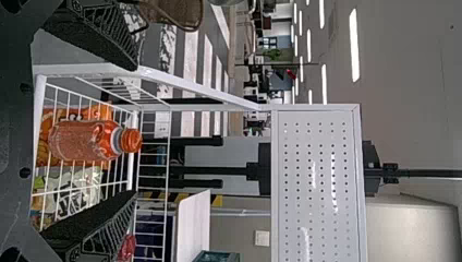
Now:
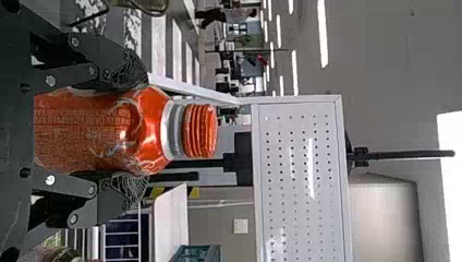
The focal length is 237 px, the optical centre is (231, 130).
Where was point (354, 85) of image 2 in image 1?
[387, 100]
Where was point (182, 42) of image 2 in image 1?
[213, 55]
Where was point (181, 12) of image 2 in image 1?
[213, 27]
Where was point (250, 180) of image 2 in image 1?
[269, 190]
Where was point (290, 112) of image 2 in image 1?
[308, 120]
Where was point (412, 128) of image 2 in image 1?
[452, 147]
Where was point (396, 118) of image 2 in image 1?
[433, 136]
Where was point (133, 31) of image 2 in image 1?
[168, 45]
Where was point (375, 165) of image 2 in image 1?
[408, 184]
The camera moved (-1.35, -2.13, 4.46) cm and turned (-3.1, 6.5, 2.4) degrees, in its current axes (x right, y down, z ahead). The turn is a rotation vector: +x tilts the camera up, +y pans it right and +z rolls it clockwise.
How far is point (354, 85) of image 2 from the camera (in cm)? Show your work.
Match in image 1: (387, 100)
Lens distortion: small
Without the rotation = (387, 100) rotated by (3.1, -6.5, -2.4) degrees = (351, 84)
Parallax in x = 351 - 354 = -3 px, too small to triangulate
Estimated depth ≈ 302.3 cm
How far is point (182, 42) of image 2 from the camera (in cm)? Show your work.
Match in image 1: (213, 55)
Lens distortion: small
Without the rotation = (213, 55) rotated by (3.1, -6.5, -2.4) degrees = (181, 41)
Parallax in x = 181 - 182 = -1 px, too small to triangulate
Estimated depth ≈ 466.4 cm
